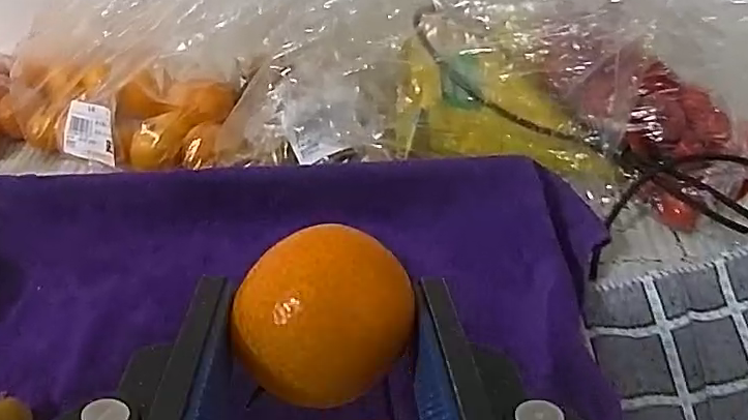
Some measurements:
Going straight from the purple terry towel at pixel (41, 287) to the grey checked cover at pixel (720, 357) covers 35 cm.
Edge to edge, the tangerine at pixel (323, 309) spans 3 cm.
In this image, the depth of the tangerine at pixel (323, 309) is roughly 10 cm.
